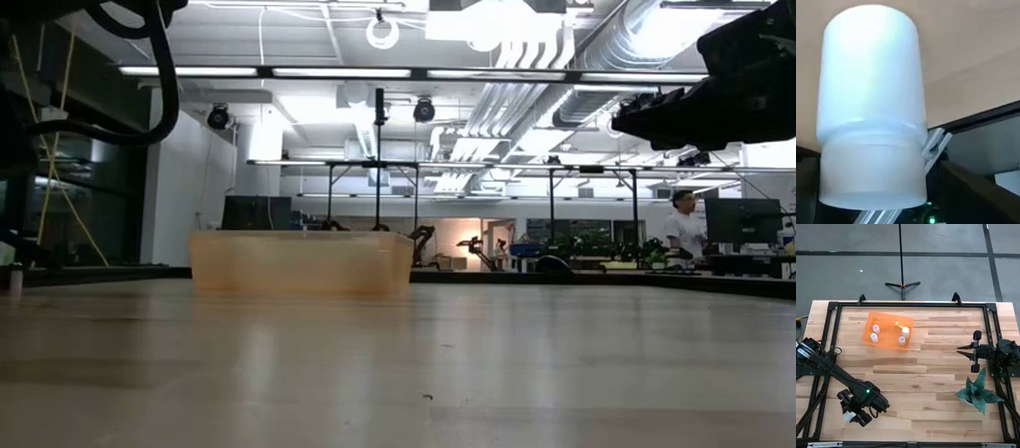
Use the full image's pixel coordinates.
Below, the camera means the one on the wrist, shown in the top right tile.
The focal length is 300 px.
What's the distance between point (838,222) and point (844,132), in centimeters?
17.6 centimeters
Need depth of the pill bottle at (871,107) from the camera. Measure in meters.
0.097 meters
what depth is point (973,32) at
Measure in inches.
5.7 inches
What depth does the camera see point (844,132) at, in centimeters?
9.6 centimeters
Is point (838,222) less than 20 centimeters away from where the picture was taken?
no
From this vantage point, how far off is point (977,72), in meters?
0.176 meters
